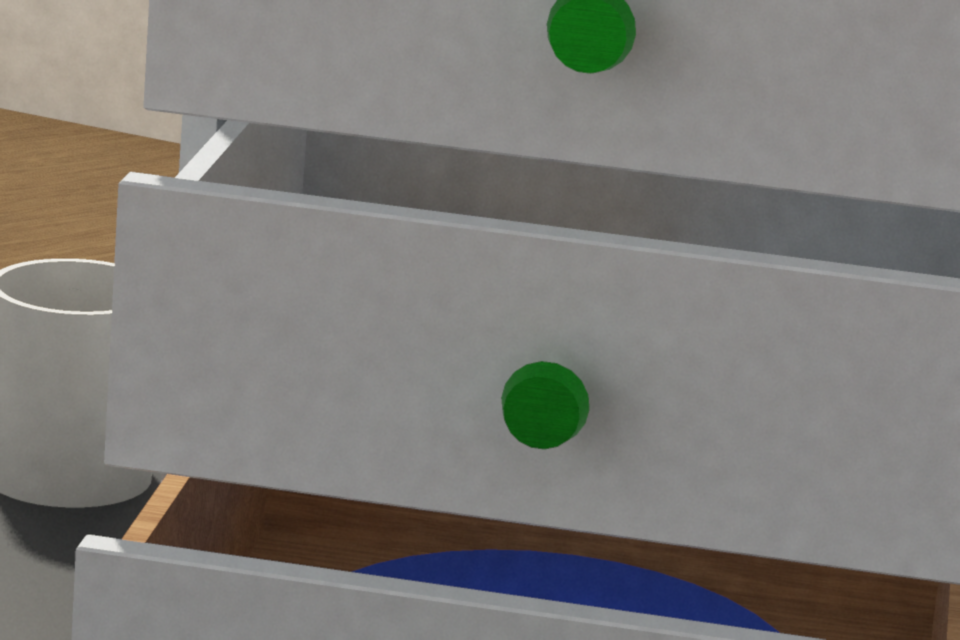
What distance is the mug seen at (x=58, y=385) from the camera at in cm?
135.7cm

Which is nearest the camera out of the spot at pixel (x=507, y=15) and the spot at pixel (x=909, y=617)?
The spot at pixel (x=507, y=15)

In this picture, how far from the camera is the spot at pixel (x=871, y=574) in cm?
129.4cm

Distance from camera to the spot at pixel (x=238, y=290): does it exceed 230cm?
No

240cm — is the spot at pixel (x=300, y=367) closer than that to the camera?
Yes

